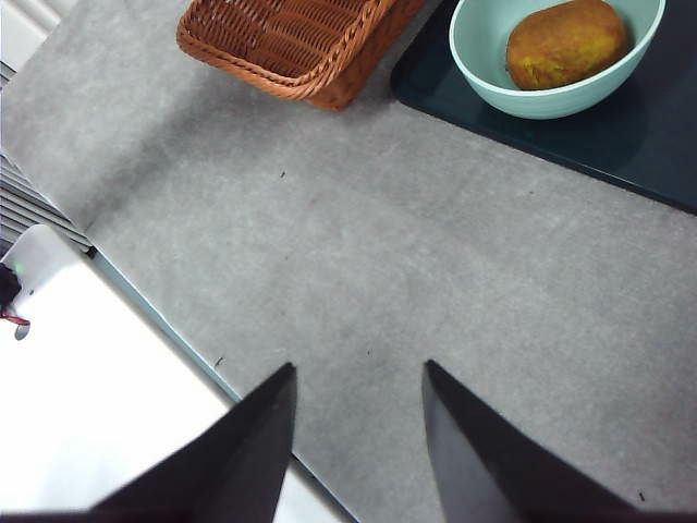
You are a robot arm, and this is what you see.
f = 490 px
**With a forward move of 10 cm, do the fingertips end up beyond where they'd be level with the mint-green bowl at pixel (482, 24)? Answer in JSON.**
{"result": false}

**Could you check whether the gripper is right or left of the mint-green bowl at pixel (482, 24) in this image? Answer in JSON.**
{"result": "left"}

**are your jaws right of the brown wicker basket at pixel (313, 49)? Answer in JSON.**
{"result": true}

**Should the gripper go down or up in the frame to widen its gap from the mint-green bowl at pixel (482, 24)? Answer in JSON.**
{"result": "down"}

